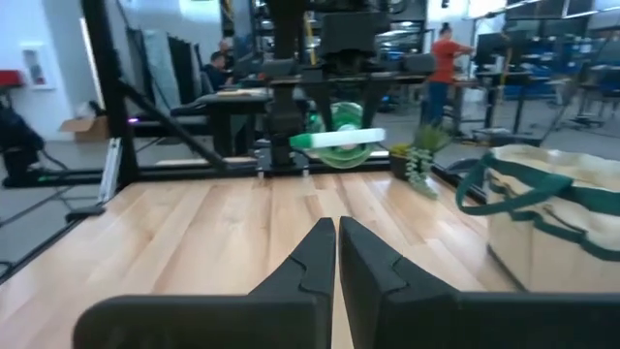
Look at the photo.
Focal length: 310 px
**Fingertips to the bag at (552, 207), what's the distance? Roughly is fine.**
28 cm.

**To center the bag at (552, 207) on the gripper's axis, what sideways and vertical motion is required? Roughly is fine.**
22 cm right; 7 cm down.

